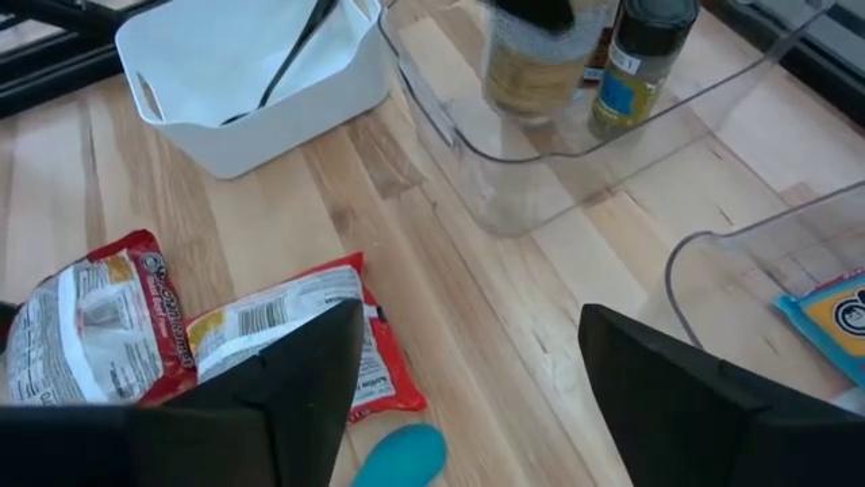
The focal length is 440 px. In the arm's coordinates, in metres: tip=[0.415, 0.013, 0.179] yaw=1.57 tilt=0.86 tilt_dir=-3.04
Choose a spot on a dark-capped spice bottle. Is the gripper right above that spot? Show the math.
Dark-capped spice bottle: at (656, 20)
Where the gripper would land: (484, 419)
Offset right in the image ~ 0.116 m
Offset up in the image ~ 0.210 m
Image right, in the arm's axes = (cos(yaw), sin(yaw)) = (cos(1.57), sin(1.57)) = (0.001, 1.000)
Image up, in the arm's axes = (-sin(yaw), cos(yaw)) = (-1.000, 0.001)
Move = offset right * image right + offset up * image up = 0.116 * (0.001, 1.000) + 0.210 * (-1.000, 0.001) = (-0.210, 0.116) m
New position = tip + move = (0.415, 0.013) + (-0.210, 0.116) = (0.205, 0.129) m
Length of the move = sqrt((-0.210)**2 + 0.116**2) = 0.240 m
Lined up (within 0.02 m)? 0.240 >= 0.02, so no
